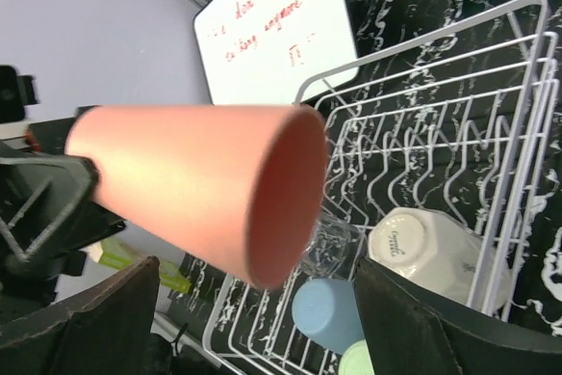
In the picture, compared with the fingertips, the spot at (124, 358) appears lower.
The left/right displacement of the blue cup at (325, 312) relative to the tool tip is 6.2 centimetres right.
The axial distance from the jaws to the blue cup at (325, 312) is 6.8 centimetres.
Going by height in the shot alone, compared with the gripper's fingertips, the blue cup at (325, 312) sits lower.
